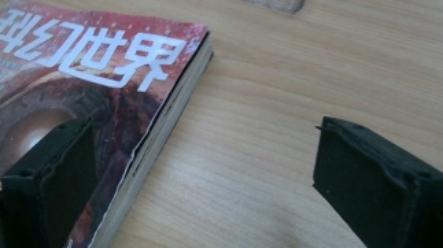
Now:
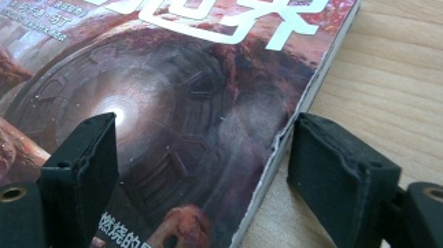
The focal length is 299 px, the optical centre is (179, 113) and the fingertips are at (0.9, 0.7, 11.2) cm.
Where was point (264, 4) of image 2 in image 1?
[141, 58]
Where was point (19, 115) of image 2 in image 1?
out of view
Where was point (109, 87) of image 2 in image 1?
[34, 123]
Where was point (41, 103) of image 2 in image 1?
out of view
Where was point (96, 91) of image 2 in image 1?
[25, 127]
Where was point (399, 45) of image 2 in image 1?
[235, 80]
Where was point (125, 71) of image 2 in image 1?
[47, 111]
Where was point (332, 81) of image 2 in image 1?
[191, 108]
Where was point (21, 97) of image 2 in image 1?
out of view
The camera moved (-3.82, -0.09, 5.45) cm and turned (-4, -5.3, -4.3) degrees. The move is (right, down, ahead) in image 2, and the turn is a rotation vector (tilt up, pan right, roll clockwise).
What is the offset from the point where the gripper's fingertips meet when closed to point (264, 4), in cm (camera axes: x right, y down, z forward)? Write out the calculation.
Match in image 1: (141, 58)
Lens distortion: small
Corrected for the turn = (141, 58) rotated by (4, 5.3, 4.3) degrees = (174, 35)
Disparity in x = 174 - 264 = -90 px
Pixels from centre = 174 - 179 = -5 px
Depth = (focal length × move right - pixels from centre × move ahead) / disparity = (299 × (-3.82) - (-5) × 5.45) / (-90) = (-1142.18 - (-27.25)) / (-90) = -1114.93 / (-90) = 12.4 cm
Right of the camera = (x - centre x) × depth / focal length = (264 - 179) × 12.4 / 299 = 3.5 cm
Down from the camera = (y - centre y) × depth / focal length = (4 - 113) × 12.4 / 299 = -4.5 cm
From the fingertips = (right, down, depth) - fingertips = (3.5, -4.5, 12.4) - (0.9, 0.7, 11.2) = (2.6, -5.2, 1.2) cm
Between the fingers? no
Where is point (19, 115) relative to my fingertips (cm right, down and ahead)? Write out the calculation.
Match in image 1: out of view, so can't triangulate
Depth by eye ≈ 13.2 cm
Right of the camera = (x - centre x) × depth / focal length = (19 - 179) × 13.2 / 299 = -7.1 cm
Down from the camera = (y - centre y) × depth / focal length = (115 - 113) × 13.2 / 299 = 0.1 cm
From the fingertips = (right, down, depth) - fingertips = (-7.1, 0.1, 13.2) - (0.9, 0.7, 11.2) = (-8.0, -0.6, 2.0) cm
Between the fingers? no
